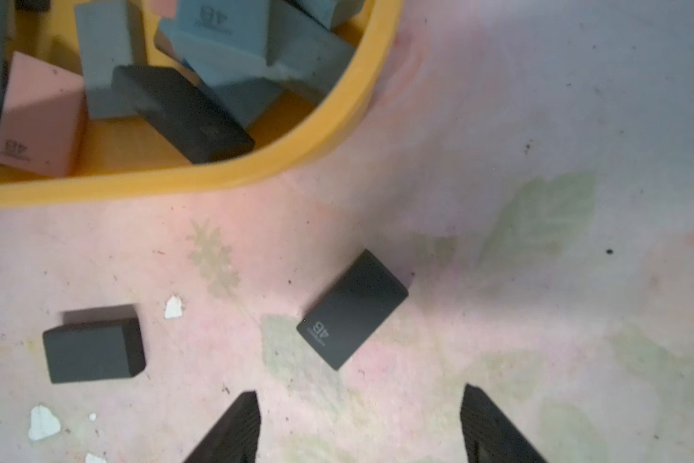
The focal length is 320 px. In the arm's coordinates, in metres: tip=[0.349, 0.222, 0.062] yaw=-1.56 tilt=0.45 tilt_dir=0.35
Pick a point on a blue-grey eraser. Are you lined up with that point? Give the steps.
Blue-grey eraser: at (109, 20)
Where the gripper would land: (369, 345)
Error right in the image: about -0.109 m
Error up in the image: about 0.126 m
Image right, in the arm's axes = (cos(yaw), sin(yaw)) = (cos(-1.56), sin(-1.56)) = (0.011, -1.000)
Image up, in the arm's axes = (-sin(yaw), cos(yaw)) = (1.000, 0.011)
Move = error right * image right + error up * image up = -0.109 * (0.011, -1.000) + 0.126 * (1.000, 0.011) = (0.125, 0.110) m
New position = tip + move = (0.349, 0.222) + (0.125, 0.110) = (0.474, 0.332) m
Distance to move = sqrt(0.125^2 + 0.110^2) = 0.167 m
Lined up (within 0.02 m)? 0.167 >= 0.02, so no
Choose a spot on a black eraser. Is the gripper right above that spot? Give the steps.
Black eraser: at (194, 124)
Where the gripper would land: (369, 345)
Error right in the image: about -0.059 m
Error up in the image: about 0.081 m
Image right, in the arm's axes = (cos(yaw), sin(yaw)) = (cos(-1.56), sin(-1.56)) = (0.011, -1.000)
Image up, in the arm's axes = (-sin(yaw), cos(yaw)) = (1.000, 0.011)
Move = error right * image right + error up * image up = -0.059 * (0.011, -1.000) + 0.081 * (1.000, 0.011) = (0.080, 0.060) m
New position = tip + move = (0.349, 0.222) + (0.080, 0.060) = (0.429, 0.282) m
Distance to move = sqrt(0.080^2 + 0.060^2) = 0.100 m
Lined up (within 0.02 m)? 0.100 >= 0.02, so no
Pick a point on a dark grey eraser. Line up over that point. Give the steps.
Dark grey eraser: at (365, 295)
Where the gripper would land: (369, 345)
Error right in the image: about -0.001 m
Error up in the image: about 0.019 m
Image right, in the arm's axes = (cos(yaw), sin(yaw)) = (cos(-1.56), sin(-1.56)) = (0.011, -1.000)
Image up, in the arm's axes = (-sin(yaw), cos(yaw)) = (1.000, 0.011)
Move = error right * image right + error up * image up = -0.001 * (0.011, -1.000) + 0.019 * (1.000, 0.011) = (0.019, 0.001) m
New position = tip + move = (0.349, 0.222) + (0.019, 0.001) = (0.368, 0.223) m
Distance to move = sqrt(0.019^2 + 0.001^2) = 0.019 m
Lined up to begin with (within 0.02 m)? 0.019 < 0.02, so yes
